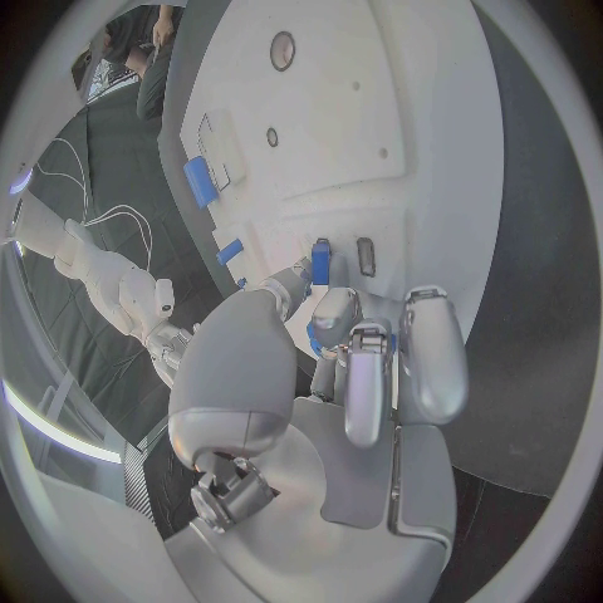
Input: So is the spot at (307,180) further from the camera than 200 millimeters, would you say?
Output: no
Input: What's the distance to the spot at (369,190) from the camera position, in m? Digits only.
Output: 0.089
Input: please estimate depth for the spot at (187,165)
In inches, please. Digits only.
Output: 7.0
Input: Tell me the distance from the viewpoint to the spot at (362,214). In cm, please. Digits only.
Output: 9.5
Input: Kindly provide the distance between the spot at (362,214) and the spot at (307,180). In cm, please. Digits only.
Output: 4.4
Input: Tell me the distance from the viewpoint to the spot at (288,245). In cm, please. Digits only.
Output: 17.0
